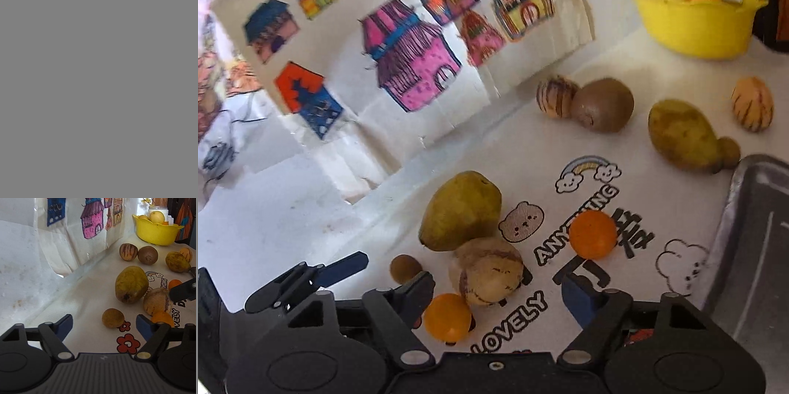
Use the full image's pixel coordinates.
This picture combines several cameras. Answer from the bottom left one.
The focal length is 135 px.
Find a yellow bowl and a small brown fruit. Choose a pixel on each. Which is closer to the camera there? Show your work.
Yellow bowl: at (157, 233), depth ≈ 44.8 cm
Small brown fruit: at (113, 318), depth ≈ 16.7 cm
Comparison: 16.7 < 44.8
Closer to the camera: small brown fruit
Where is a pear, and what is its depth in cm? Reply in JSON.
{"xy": [131, 284], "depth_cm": 19.2}
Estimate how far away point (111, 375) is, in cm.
4.5
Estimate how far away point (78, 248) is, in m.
0.22
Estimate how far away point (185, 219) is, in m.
0.95
